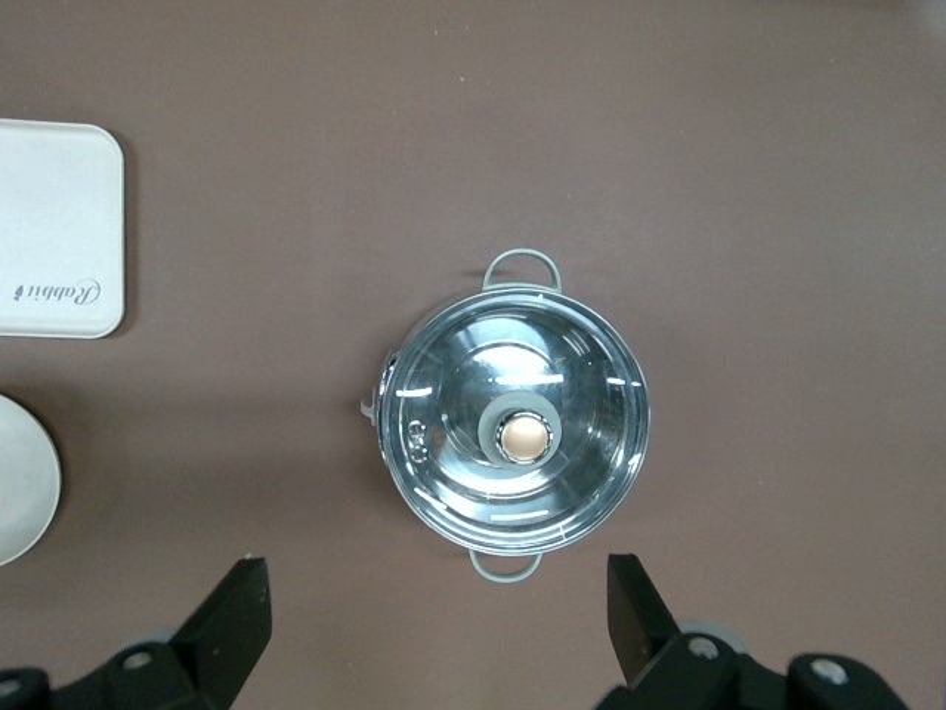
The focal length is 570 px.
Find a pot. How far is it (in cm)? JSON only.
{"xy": [507, 410], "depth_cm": 46.8}
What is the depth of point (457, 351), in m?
0.595
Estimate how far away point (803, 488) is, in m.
0.669
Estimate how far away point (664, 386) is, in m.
0.650
